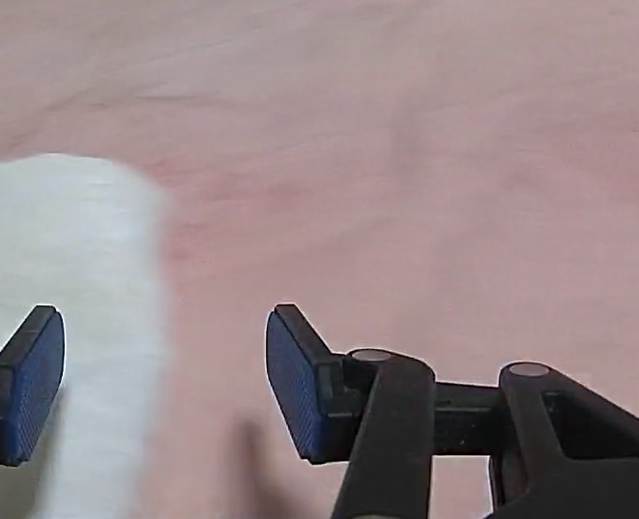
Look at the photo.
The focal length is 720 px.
how far away is the point at (481, 253) from the camera in this shot
I need it in cm. Digits only. Answer: 20.6
Length of the straight line joining the point at (432, 169) and the point at (396, 249)? I need it in cm. Digits only. Answer: 4.4
Work out how far the point at (26, 12) is from the camera's viewpoint. I need it in cm. Digits only. Answer: 37.2
Which one is deeper in the image, the point at (161, 139) or the point at (396, 249)? Answer: point at (161, 139)
Tell me the distance from the camera to the point at (325, 124). I need it in cm. Digits only. Answer: 26.0
What is the distance between the camera and the point at (302, 3)? I need it in cm. Digits only. Answer: 36.3
Camera-to-point at (432, 169) range? I need it in cm. Digits only. Answer: 23.8
